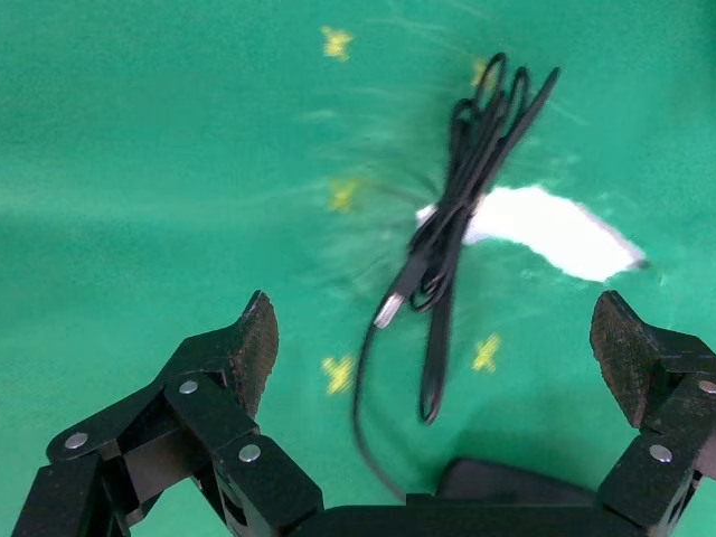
Estimate the camera's range to the surface at [667, 365]. Roughly is fine.
Answer: approximately 10 cm
Where along the depth axis is the small USB plug located at [389, 308], counting from the camera? Roughly is fine.
Answer: approximately 22 cm
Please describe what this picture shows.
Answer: An open black gripper is positioned over a green surface on which a bundled black cable lies, with several yellow marks and a bright white patch also visible.
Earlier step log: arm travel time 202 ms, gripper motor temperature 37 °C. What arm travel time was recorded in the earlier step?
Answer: 202 ms
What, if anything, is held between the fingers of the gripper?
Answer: Nothing; the gripper is open.
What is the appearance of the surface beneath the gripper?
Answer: The surface is green, with several small yellow marks on it.
Is the surface at [676, 52] at a shallower depth than the surface at [216, 408]? Reply YES or NO.
Answer: NO
